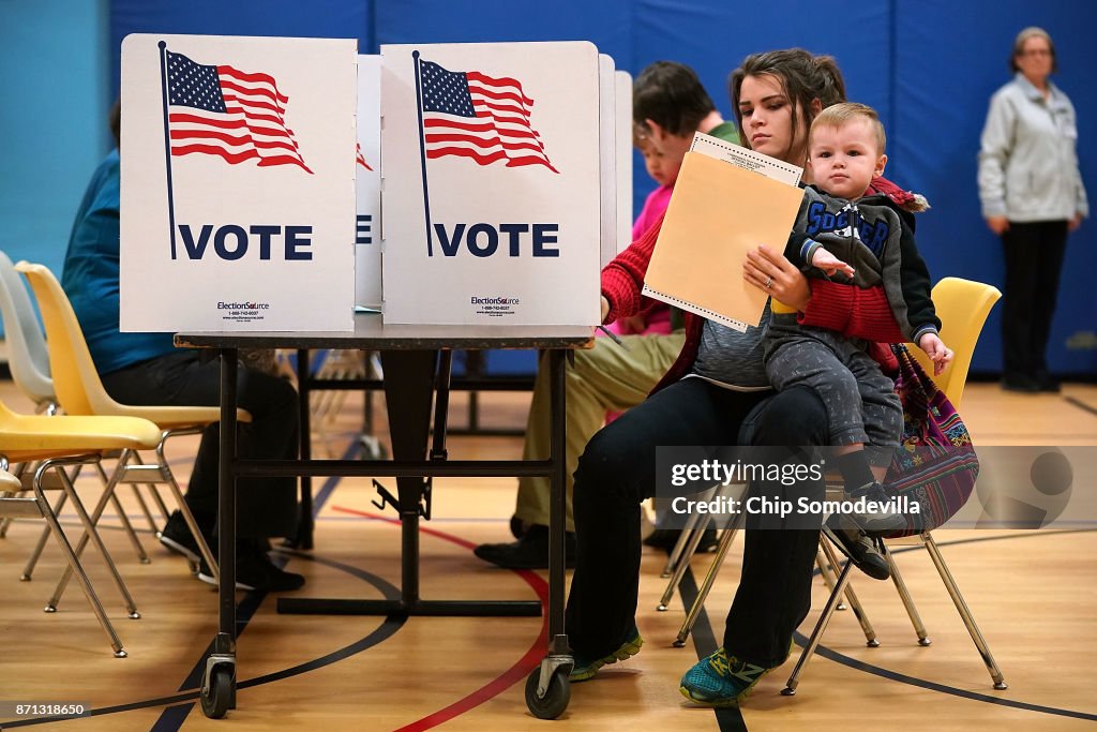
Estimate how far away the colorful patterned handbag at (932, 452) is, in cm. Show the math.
Edges: (906, 346), (897, 537)
Real size ~ 37.4 cm
Size in pixels = sqrt((906 - 897)**2 + (537 - 346)**2) = 191 px
Focal length ~ 2490 px
Distance = focal length * real size / size in pixels = 2490 * 37.4 / 191 = 487.6 cm
